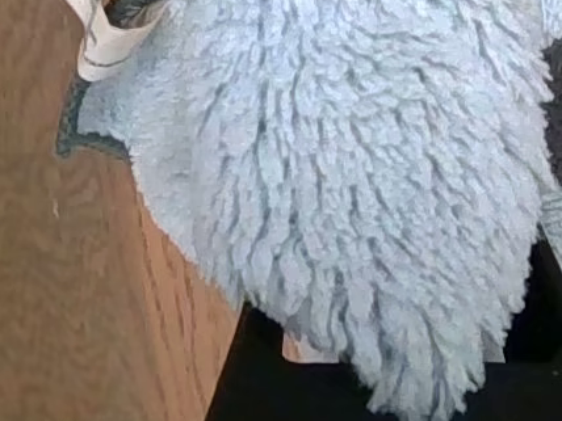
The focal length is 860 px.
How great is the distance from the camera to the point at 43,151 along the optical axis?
491mm

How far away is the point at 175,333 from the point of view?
22.09 inches

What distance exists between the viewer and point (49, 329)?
0.560 meters

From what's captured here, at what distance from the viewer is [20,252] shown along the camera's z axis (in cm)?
52.7

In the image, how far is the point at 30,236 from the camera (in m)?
0.521

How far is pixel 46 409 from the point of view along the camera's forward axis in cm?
59.6

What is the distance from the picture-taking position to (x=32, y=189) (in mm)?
504

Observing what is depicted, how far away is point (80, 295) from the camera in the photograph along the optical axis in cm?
54.6
